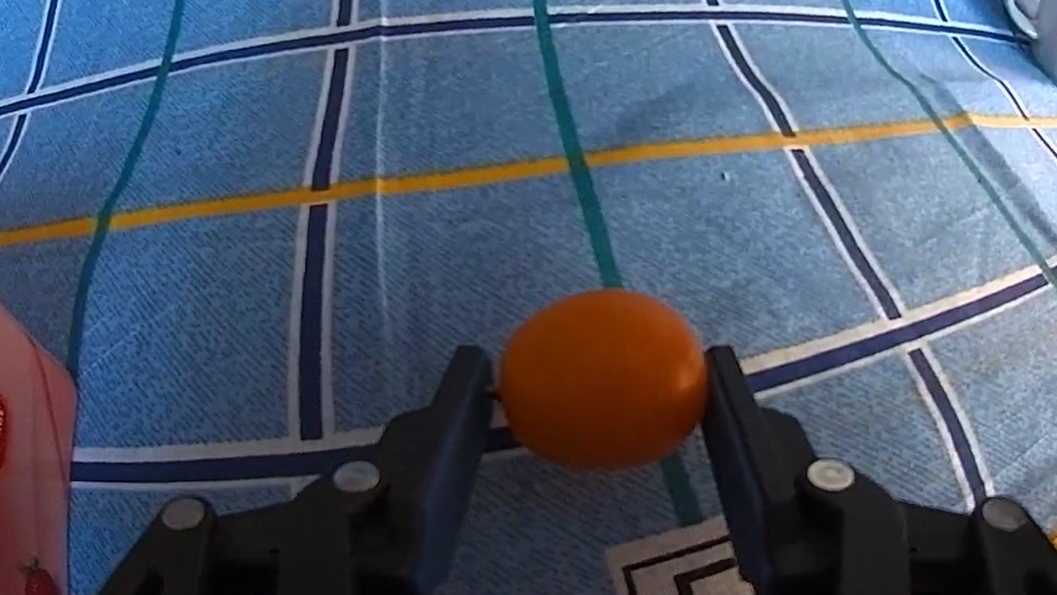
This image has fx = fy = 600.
- Quick check: width of the orange near [601, 382]? In inches, please.
- 1.5 inches.
- What's the camera depth reading for the orange near [601, 382]? In inches, please.
- 4.0 inches.
